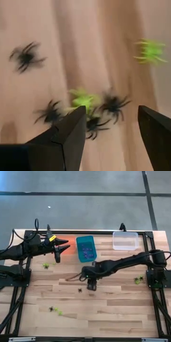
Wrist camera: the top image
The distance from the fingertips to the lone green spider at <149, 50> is 0.085 m.
